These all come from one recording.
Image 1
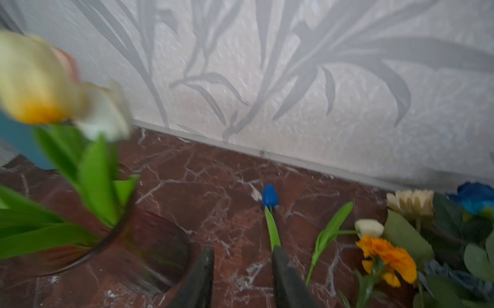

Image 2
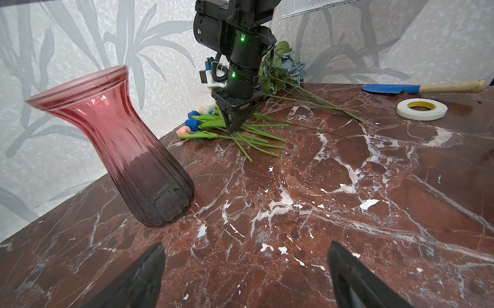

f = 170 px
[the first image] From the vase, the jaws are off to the right as seen in the photo.
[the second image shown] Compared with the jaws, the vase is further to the left in the image.
